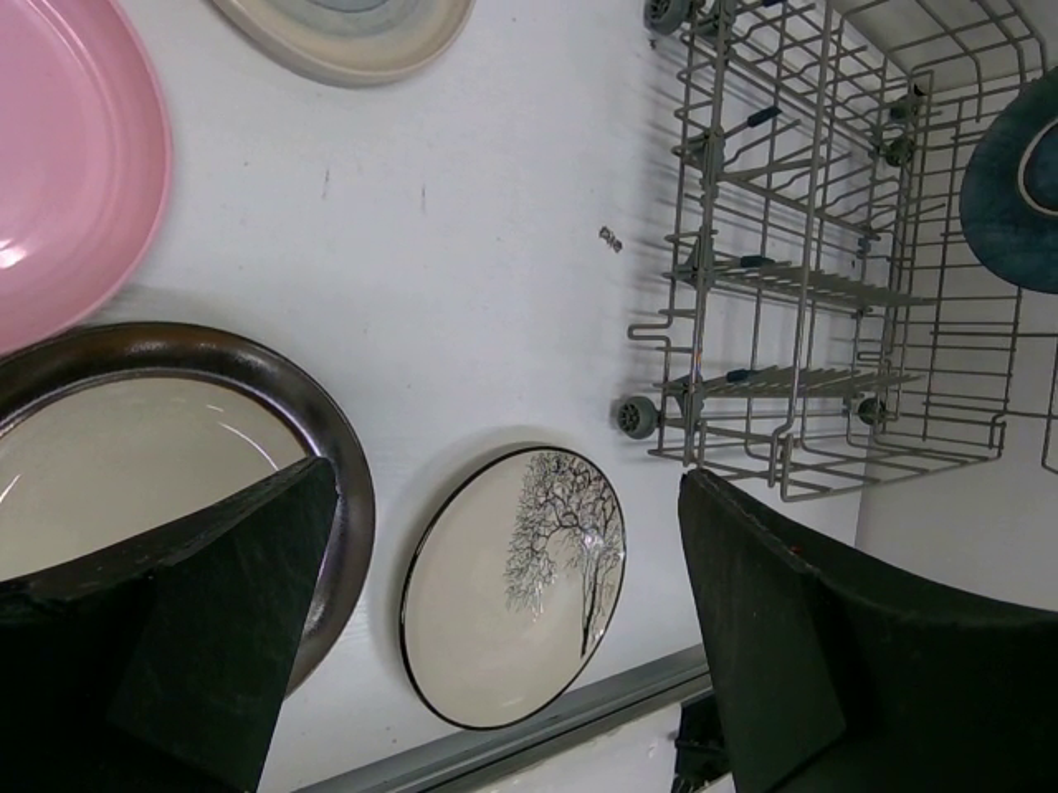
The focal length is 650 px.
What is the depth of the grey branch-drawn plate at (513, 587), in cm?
46.6
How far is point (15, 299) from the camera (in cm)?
28.0
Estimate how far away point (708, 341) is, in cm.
62.2
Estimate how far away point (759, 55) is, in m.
0.607
